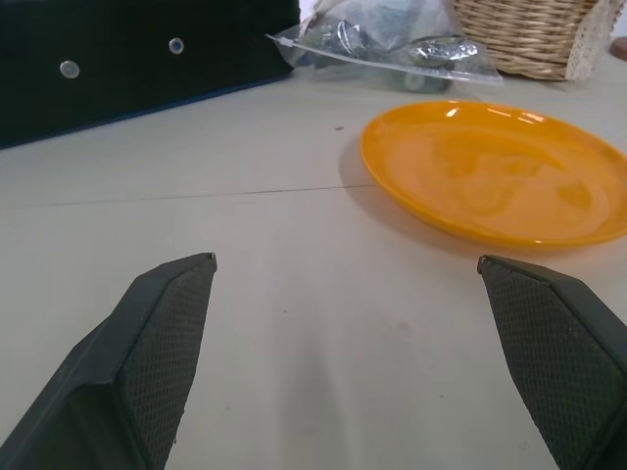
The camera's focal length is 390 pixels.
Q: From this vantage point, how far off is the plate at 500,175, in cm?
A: 29.4
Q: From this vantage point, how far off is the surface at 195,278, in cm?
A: 8.8
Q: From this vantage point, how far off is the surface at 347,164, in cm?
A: 31.2
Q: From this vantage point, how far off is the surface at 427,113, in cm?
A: 35.6
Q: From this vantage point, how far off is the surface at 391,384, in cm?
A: 16.4
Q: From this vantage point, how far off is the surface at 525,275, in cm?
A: 8.4
